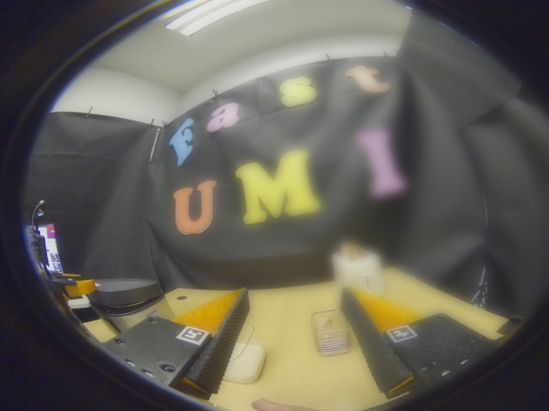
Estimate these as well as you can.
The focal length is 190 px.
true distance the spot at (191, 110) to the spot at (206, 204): 32.3 inches
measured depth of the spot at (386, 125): 25.4 inches
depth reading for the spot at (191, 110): 42.7 inches
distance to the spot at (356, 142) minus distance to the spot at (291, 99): -4.8 inches
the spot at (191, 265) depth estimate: 35.4 inches
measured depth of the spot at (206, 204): 35.6 inches
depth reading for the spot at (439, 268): 20.7 inches
